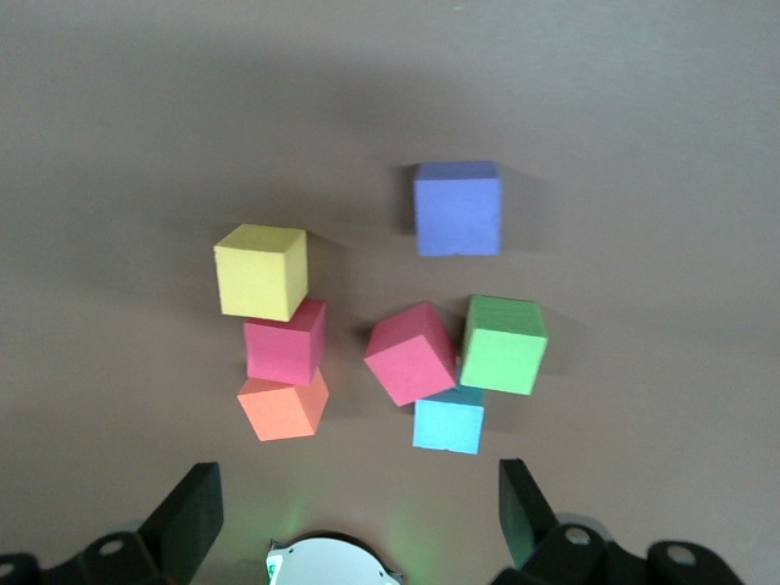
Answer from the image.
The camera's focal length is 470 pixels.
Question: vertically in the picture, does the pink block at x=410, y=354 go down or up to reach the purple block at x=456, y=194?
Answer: up

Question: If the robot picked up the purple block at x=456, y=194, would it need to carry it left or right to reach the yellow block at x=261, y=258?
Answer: left

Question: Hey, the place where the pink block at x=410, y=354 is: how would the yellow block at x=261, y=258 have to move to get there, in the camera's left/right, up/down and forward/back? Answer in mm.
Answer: right: 119, down: 79, forward: 25

